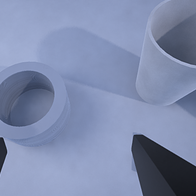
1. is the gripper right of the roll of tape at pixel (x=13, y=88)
Yes.
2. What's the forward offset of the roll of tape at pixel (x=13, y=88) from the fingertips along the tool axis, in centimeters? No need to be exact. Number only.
14
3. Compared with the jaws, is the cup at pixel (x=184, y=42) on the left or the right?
right
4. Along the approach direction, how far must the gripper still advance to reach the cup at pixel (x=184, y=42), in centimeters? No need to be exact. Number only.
14
